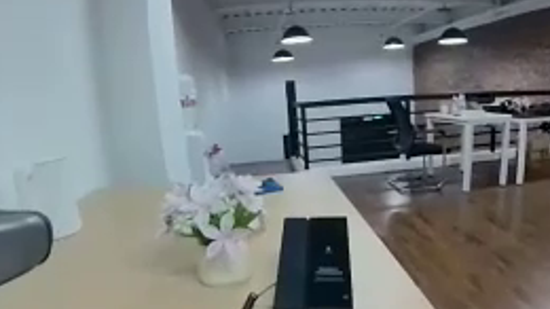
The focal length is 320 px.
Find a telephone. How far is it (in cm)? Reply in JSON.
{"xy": [318, 265], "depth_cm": 48.7}
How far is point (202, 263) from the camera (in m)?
0.545
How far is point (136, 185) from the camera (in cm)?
160.7
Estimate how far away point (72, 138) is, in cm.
121.4
